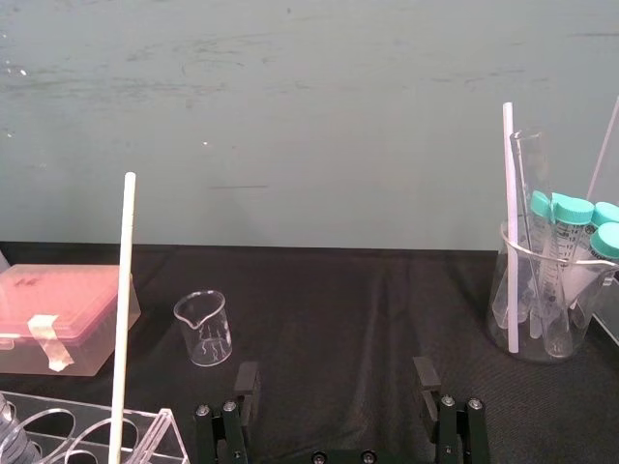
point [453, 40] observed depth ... 585 millimeters
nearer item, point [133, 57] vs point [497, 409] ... Point [497, 409]
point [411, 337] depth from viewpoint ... 325 millimeters
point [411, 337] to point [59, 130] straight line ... 764 millimeters
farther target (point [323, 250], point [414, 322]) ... Point [323, 250]
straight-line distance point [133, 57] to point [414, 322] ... 638 millimeters
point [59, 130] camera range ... 732 millimeters
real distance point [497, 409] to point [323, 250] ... 251 millimeters
